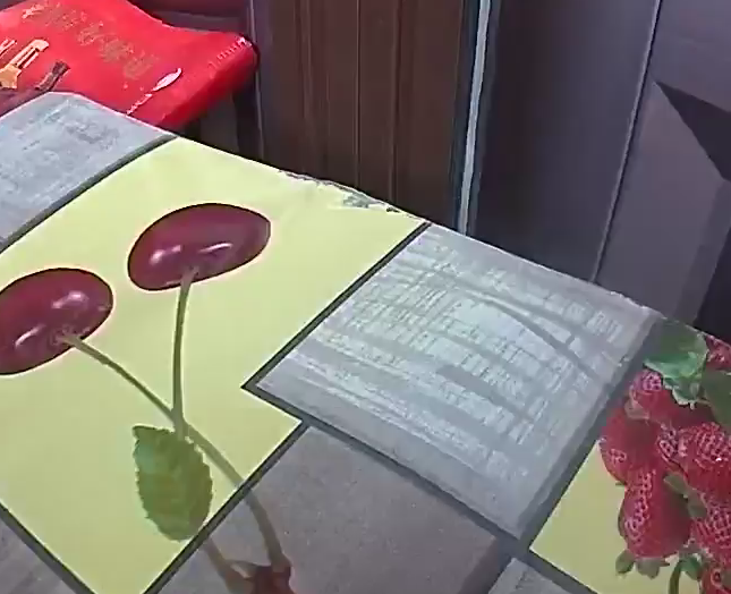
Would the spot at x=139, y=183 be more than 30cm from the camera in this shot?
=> nope
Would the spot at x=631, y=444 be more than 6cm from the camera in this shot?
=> yep
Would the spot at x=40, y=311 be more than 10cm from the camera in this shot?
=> yep
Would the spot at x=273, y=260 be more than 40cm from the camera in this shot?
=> nope
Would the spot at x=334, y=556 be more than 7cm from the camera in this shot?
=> yep
